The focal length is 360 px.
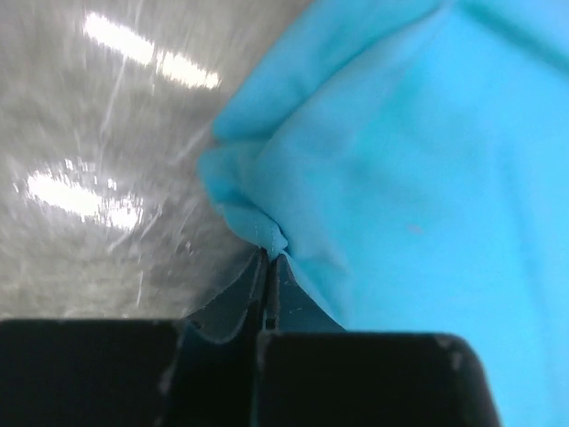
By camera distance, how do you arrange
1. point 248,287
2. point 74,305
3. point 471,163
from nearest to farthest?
point 248,287 < point 74,305 < point 471,163

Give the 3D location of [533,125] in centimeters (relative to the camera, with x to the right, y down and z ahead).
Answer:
(15.0, -5.3, 21.4)

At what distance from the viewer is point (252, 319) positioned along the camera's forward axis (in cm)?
8.2

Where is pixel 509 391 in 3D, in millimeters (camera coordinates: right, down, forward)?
(173, 137, 270)

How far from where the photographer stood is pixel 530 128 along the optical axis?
0.214m

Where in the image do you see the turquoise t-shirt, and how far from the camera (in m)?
(407, 179), 0.205 m

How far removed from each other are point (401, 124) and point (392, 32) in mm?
46

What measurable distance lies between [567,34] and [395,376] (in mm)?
244

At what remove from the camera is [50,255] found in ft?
0.573

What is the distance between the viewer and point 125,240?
0.181 meters

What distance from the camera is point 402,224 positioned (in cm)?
21.3

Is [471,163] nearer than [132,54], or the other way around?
[132,54]

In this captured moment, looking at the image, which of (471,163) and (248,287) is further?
(471,163)

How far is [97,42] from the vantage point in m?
0.156

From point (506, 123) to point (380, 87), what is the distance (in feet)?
0.280

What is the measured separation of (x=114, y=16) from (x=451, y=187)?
19.6cm

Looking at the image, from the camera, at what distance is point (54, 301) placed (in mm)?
181

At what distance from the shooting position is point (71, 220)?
173 mm
